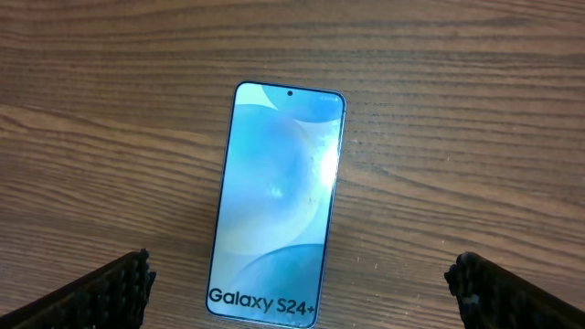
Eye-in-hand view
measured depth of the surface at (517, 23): 0.20 meters
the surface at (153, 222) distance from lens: 0.20 meters
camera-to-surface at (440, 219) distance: 0.20 meters
